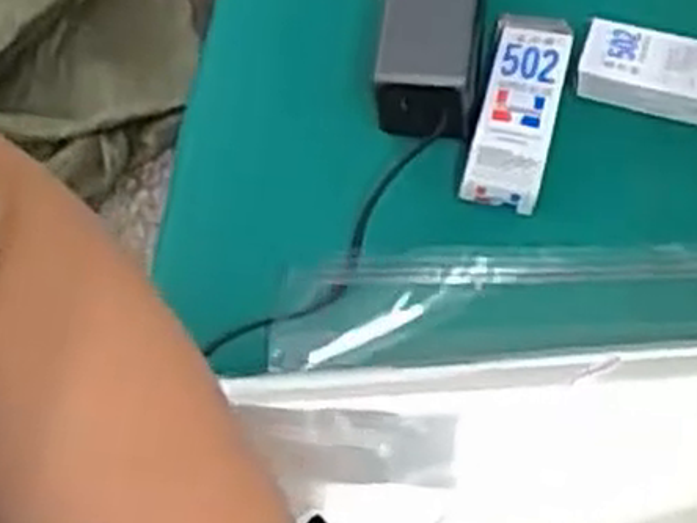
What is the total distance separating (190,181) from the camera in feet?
2.71

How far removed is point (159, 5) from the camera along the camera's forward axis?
5.090 feet

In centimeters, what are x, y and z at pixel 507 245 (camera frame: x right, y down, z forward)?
(8.1, -0.8, 58.5)

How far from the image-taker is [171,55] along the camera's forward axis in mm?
1530

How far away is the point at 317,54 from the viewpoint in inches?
30.48

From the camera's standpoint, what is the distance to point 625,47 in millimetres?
611

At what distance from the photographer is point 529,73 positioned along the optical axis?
610mm

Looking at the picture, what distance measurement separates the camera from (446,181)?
1.978 ft

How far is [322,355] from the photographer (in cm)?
56.5

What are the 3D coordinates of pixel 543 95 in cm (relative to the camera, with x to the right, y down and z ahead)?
(10.2, -8.7, 59.9)

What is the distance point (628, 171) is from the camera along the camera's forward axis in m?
0.60
